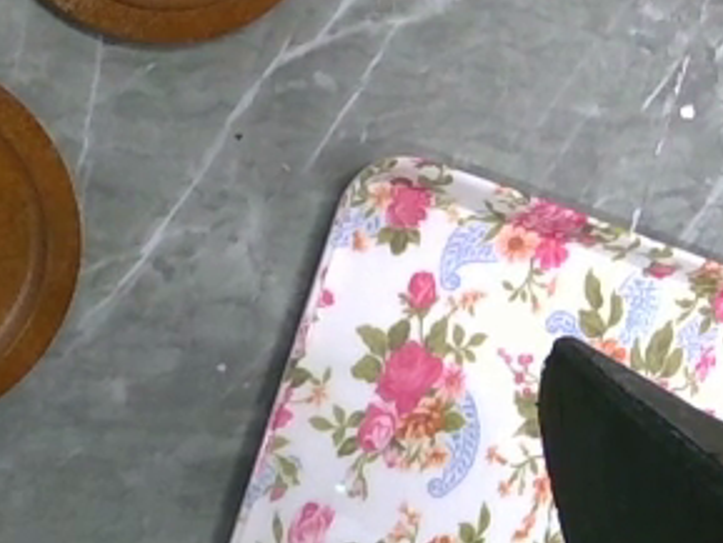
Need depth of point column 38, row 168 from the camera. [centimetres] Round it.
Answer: 27
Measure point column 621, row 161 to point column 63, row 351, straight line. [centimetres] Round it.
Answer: 22
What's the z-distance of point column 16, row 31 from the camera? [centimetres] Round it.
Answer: 27
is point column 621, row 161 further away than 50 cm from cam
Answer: no
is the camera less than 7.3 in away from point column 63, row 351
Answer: no
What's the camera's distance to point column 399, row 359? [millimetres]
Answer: 347
